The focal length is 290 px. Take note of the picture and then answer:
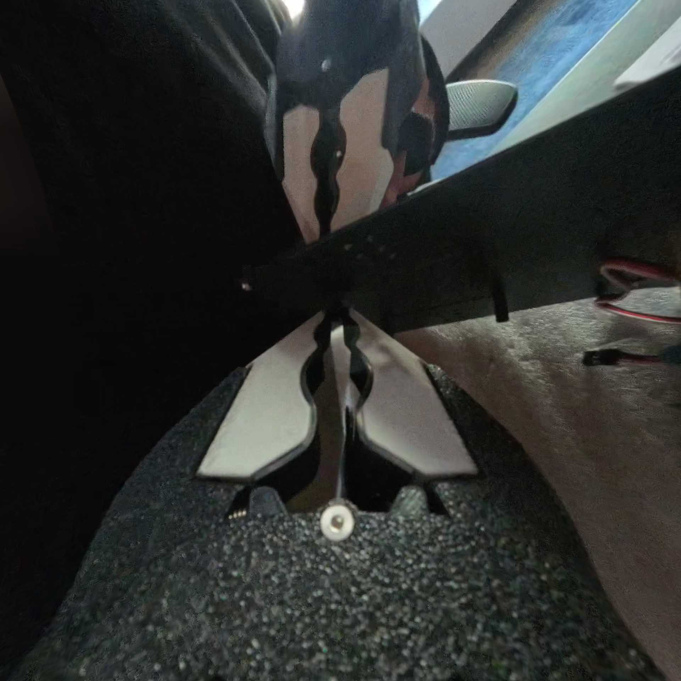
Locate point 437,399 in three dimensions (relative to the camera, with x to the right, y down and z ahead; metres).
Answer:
(0.028, 0.017, 0.082)

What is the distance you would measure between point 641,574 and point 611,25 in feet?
6.066

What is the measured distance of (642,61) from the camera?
201 millimetres

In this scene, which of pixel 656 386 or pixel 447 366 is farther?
pixel 447 366

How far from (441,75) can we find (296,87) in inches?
3.87

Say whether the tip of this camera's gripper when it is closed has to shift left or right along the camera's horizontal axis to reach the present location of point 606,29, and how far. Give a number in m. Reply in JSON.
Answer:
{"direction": "right", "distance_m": 1.012}

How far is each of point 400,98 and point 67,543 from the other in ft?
1.096

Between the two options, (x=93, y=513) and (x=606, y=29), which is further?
(x=606, y=29)

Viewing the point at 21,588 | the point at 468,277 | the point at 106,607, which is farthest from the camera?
the point at 21,588

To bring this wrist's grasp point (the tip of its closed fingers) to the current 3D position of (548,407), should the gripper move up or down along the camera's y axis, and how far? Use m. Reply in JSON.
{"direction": "down", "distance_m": 0.050}

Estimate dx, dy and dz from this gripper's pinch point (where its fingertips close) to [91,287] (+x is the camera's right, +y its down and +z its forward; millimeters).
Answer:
(-164, -20, 37)

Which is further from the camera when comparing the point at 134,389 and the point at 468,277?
the point at 134,389

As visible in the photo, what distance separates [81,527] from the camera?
0.201 metres

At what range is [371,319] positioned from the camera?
0.167 meters

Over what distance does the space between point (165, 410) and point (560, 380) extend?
0.279 metres

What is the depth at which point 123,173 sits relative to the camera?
0.630 feet

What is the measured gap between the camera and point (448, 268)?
116 mm

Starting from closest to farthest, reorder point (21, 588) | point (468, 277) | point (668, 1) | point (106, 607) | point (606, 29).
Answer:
point (106, 607)
point (468, 277)
point (21, 588)
point (668, 1)
point (606, 29)

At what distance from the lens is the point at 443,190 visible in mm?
80

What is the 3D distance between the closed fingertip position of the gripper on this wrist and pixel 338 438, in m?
0.107

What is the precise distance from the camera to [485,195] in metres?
0.080

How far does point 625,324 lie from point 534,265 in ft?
0.268

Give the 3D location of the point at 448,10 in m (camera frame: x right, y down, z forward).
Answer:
(0.472, -1.441, 1.247)

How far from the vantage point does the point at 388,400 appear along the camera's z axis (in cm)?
8.2

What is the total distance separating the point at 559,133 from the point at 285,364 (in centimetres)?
9.2

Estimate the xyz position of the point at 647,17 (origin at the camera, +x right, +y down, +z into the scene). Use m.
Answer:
(0.229, -0.241, 0.213)

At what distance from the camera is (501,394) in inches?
6.41
